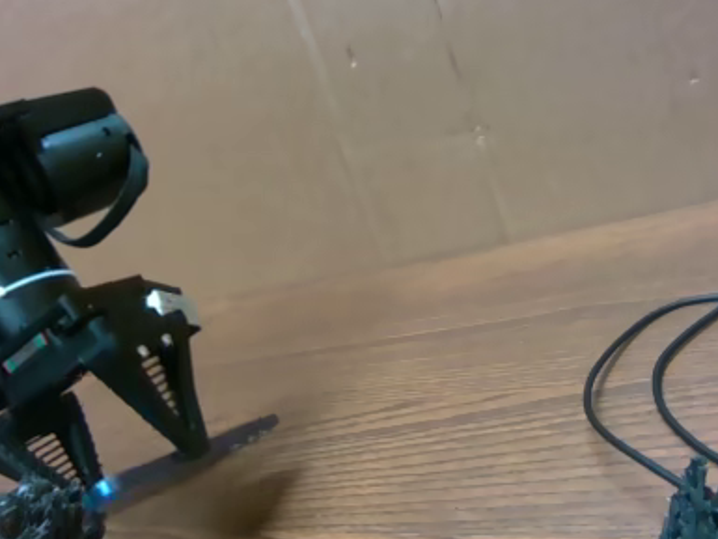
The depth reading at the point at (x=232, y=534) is 390 mm.
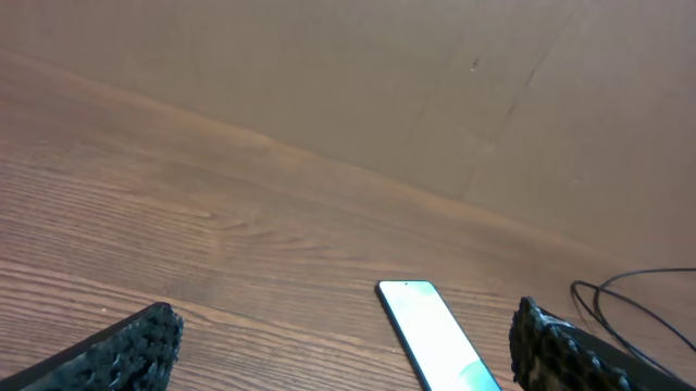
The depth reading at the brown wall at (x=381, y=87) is 582 mm.
